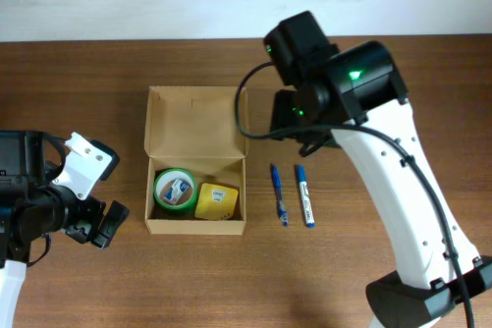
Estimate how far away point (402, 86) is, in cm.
43.0
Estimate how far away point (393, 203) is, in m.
0.431
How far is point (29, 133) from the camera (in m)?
0.503
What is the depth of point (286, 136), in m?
0.607
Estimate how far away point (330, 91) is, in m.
0.428
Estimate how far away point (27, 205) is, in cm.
46.8
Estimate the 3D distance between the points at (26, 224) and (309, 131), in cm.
34.5
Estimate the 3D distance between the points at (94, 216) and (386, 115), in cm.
37.5
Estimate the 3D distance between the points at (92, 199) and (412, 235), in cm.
38.3
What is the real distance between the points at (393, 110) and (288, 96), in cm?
20.0
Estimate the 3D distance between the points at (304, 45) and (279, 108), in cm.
13.3
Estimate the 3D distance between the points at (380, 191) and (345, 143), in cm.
5.8
